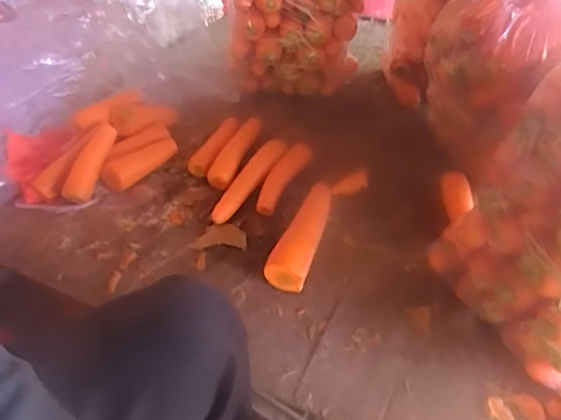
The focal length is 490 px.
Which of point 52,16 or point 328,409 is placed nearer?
point 328,409

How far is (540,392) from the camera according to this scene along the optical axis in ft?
1.737

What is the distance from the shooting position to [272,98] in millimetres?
939

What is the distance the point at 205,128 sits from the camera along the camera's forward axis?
2.917 ft

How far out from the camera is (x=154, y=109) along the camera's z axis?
2.861 feet

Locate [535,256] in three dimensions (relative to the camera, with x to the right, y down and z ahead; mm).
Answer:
(249, 45, 477)

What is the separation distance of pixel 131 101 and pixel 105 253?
0.298 meters

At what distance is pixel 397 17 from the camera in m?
0.935

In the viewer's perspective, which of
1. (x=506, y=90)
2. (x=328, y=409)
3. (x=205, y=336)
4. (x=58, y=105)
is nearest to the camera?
(x=205, y=336)

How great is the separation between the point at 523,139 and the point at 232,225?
40.5cm

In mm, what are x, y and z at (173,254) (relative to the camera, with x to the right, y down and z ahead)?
(-148, 62, 677)

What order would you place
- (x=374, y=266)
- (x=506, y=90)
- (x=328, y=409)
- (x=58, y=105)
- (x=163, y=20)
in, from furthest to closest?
(x=163, y=20)
(x=58, y=105)
(x=374, y=266)
(x=506, y=90)
(x=328, y=409)

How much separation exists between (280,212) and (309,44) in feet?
1.169

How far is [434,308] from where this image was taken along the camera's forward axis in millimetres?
608

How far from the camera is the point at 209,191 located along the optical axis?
776 millimetres

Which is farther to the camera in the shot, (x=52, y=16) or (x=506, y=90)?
(x=52, y=16)

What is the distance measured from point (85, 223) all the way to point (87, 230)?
0.053 ft

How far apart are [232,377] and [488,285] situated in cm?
31.0

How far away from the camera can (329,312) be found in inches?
23.85

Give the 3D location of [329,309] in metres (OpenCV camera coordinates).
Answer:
(0.061, 0.124, 0.609)

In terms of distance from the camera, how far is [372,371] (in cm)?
54.9

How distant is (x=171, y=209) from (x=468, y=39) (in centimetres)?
47.0

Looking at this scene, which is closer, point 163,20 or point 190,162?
point 190,162
